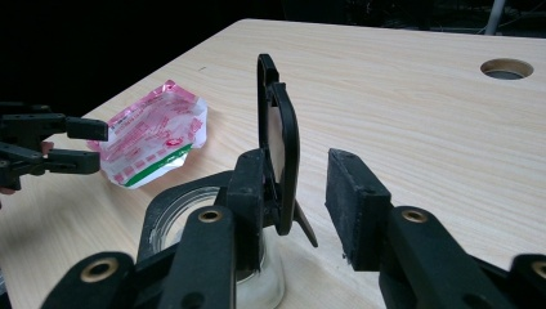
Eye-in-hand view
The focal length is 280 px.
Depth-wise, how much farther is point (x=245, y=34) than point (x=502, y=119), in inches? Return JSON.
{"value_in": 12.8}
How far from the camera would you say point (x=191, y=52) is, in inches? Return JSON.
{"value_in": 23.6}
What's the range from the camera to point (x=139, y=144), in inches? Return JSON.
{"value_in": 13.8}
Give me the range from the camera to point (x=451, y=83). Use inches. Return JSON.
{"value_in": 13.3}
